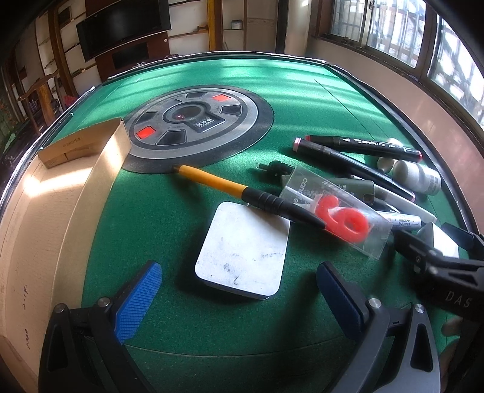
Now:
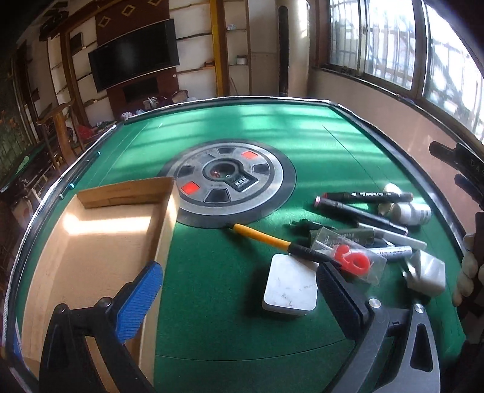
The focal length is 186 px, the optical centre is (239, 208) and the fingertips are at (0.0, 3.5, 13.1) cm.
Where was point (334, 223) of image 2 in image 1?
[319, 171]
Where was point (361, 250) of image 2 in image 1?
[356, 207]
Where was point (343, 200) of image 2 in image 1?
[332, 146]
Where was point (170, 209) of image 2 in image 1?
[108, 153]
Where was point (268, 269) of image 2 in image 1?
[210, 223]
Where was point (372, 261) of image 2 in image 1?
[372, 223]
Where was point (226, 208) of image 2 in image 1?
[179, 150]
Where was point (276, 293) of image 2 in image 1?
[215, 262]
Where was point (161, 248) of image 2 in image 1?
[84, 198]
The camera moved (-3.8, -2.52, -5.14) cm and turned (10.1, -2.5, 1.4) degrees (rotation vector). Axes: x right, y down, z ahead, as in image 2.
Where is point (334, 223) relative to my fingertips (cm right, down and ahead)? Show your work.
In image 1: (319, 171)
Lens distortion: too large to triangulate
Estimated depth ≈ 21.1 cm
Right of the camera ≈ 11.9 cm
Down from the camera ≈ 1.8 cm
Offset = (right, down, depth) - fingertips = (11.9, 1.8, 21.1) - (0.0, 3.5, 13.1) = (11.9, -1.7, 8.0) cm
Between the fingers? no
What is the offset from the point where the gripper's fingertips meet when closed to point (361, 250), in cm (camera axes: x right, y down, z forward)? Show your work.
In image 1: (356, 207)
Lens distortion: too large to triangulate
Estimated depth ≈ 15.1 cm
Right of the camera ≈ 12.0 cm
Down from the camera ≈ 4.1 cm
Offset = (right, down, depth) - fingertips = (12.0, 4.1, 15.1) - (0.0, 3.5, 13.1) = (12.0, 0.6, 2.0) cm
Between the fingers? no
